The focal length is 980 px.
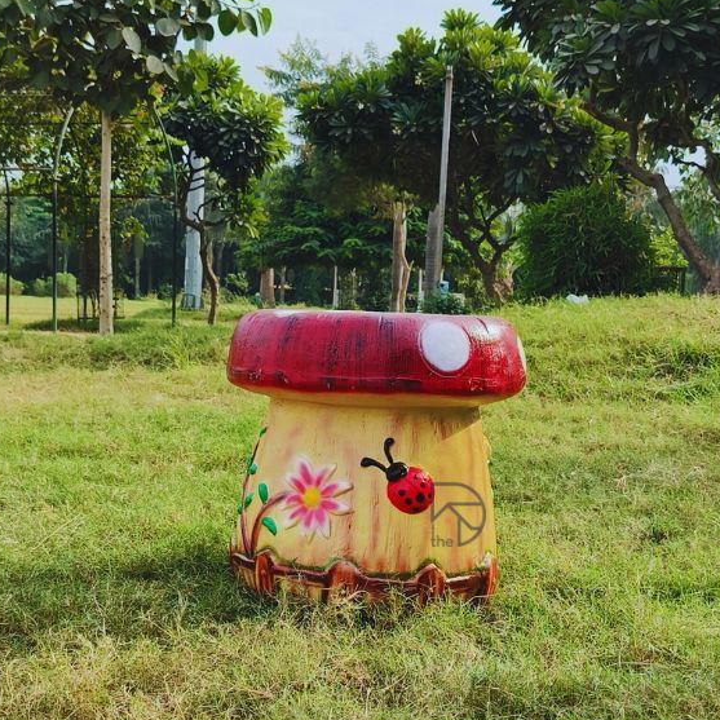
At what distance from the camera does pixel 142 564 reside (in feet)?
9.75

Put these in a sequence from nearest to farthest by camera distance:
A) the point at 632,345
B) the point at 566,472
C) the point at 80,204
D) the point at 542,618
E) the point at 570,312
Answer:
the point at 542,618, the point at 566,472, the point at 632,345, the point at 570,312, the point at 80,204

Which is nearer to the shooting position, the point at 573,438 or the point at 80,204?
the point at 573,438

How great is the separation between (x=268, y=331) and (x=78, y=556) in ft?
3.28

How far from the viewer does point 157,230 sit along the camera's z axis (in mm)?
36730

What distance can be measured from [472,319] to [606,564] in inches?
38.6

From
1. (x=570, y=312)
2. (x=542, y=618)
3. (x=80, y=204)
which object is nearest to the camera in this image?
(x=542, y=618)

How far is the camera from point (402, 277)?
21.4 metres

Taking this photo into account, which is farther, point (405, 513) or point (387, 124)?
point (387, 124)

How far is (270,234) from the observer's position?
24.1 m

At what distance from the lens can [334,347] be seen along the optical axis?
8.26 feet

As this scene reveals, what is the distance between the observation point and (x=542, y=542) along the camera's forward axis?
3.28 metres

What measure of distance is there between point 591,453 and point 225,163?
532 inches

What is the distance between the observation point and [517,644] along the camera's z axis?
7.72 feet

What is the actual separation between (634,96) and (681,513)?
9330 millimetres

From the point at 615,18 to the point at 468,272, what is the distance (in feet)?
43.9

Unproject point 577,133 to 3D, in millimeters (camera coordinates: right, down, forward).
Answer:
(3434, -3562, 15781)

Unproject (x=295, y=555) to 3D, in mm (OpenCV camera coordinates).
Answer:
(-173, 522, 2590)

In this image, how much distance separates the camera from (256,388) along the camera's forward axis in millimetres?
2713

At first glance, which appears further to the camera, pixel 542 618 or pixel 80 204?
pixel 80 204

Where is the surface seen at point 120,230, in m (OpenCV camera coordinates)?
(-4.15, -2.23, 17.13)

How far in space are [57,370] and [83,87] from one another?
3.02 m

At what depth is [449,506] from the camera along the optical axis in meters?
2.60
